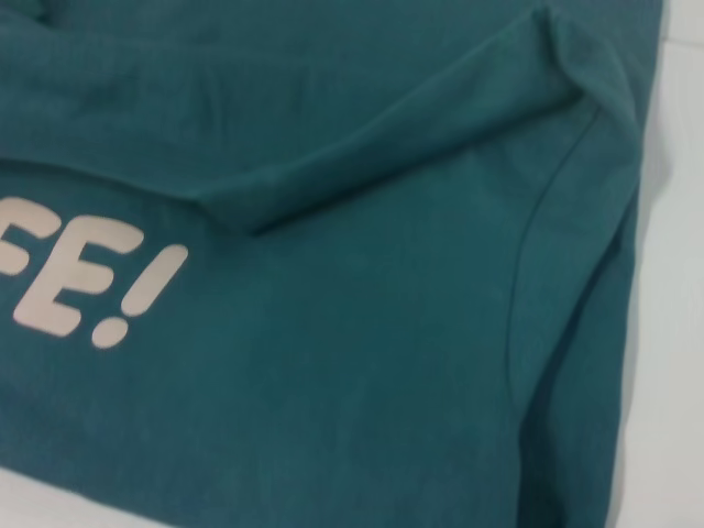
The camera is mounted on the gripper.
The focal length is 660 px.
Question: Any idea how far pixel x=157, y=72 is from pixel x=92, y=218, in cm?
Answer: About 8.2 cm

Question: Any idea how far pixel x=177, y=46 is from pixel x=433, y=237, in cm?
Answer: About 16.9 cm

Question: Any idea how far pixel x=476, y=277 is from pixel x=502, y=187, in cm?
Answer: About 4.4 cm

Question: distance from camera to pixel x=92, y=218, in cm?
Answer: About 29.3 cm

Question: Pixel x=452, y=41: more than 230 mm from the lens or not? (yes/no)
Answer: Yes

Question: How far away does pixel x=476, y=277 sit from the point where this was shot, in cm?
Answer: About 25.7 cm

